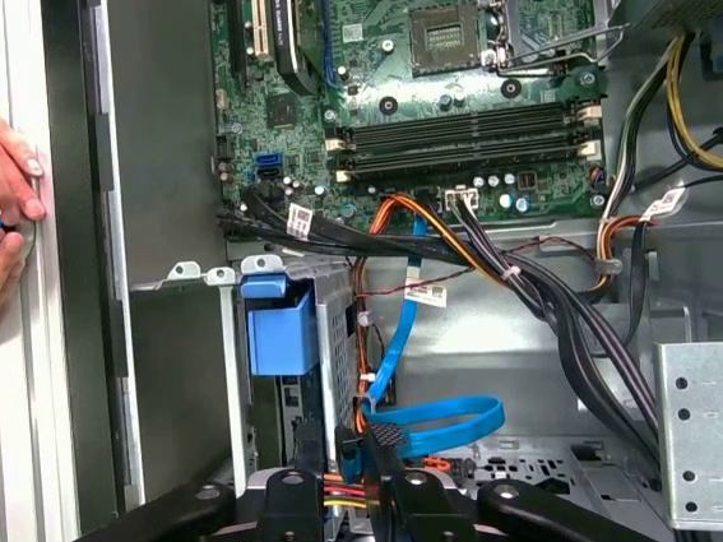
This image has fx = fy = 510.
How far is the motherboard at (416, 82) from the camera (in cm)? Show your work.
Real size: about 24.7 cm
Endpoints: (216, 85), (602, 80)
Size in the image = sqrt((602 - 216)^2 + (85 - 80)^2) = 386 px
Depth = focal length * real size / size in the image = 510 * 24.7 / 386 = 32.6 cm
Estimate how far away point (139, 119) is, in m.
0.25
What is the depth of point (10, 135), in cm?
41.0
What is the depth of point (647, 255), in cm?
23.8
